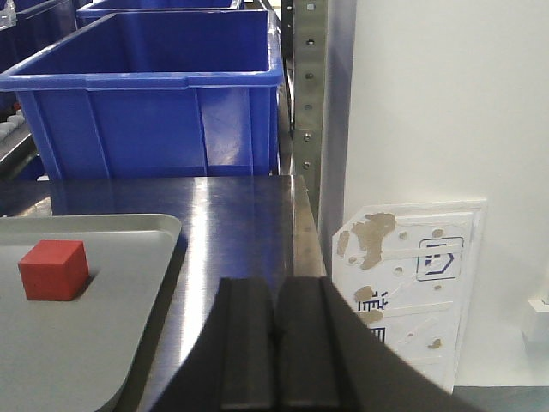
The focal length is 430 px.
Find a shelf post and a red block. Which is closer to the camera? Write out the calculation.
Shelf post: pixel (308, 95), depth ~ 68.2 cm
Red block: pixel (54, 270), depth ~ 33.5 cm
Depths: 33.5 < 68.2
Answer: red block
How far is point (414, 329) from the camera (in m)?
0.94
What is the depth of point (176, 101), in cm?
54.2
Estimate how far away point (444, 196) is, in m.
0.84
